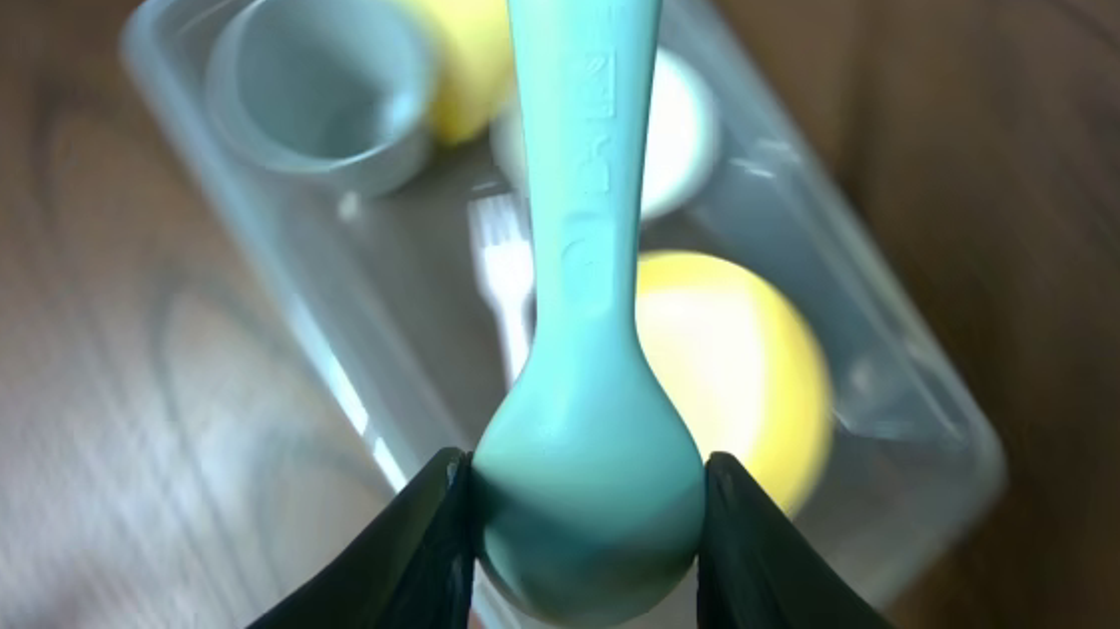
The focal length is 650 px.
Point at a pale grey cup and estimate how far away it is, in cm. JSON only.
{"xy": [320, 66], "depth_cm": 26.3}
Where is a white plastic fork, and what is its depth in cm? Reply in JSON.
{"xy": [498, 226], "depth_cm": 32.6}
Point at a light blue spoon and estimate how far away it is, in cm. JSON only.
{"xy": [587, 458], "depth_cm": 8.1}
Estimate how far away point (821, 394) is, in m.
0.267
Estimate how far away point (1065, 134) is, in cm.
36.1
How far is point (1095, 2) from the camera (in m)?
0.374
